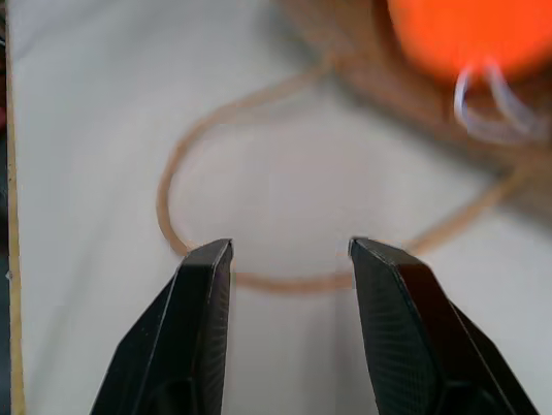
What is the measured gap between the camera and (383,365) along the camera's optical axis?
0.250 feet

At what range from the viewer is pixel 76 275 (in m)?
0.145

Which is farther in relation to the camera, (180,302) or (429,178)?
(429,178)

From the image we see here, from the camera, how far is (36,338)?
0.440 ft

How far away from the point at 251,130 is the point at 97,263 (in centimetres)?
7.9

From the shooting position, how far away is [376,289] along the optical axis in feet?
0.269

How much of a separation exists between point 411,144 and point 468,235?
4.0 cm

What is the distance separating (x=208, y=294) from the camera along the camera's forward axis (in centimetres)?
7.0

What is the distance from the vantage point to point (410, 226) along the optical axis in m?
0.130

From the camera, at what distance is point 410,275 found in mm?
73

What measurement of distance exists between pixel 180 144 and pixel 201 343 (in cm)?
12.3

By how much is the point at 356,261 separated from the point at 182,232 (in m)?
0.072

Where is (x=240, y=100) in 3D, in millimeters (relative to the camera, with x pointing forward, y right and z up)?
(179, -15, 47)

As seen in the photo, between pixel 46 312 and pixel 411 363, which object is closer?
pixel 411 363

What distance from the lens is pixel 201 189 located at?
156mm

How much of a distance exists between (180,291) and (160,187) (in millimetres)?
97

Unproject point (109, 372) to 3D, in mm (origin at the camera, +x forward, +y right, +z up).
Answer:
(61, -26, -26)

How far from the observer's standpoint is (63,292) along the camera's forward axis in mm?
142

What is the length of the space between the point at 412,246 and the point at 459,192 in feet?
0.079

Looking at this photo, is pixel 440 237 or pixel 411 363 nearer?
pixel 411 363

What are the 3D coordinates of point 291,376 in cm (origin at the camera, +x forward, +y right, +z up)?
(10.0, 0.4, -4.2)
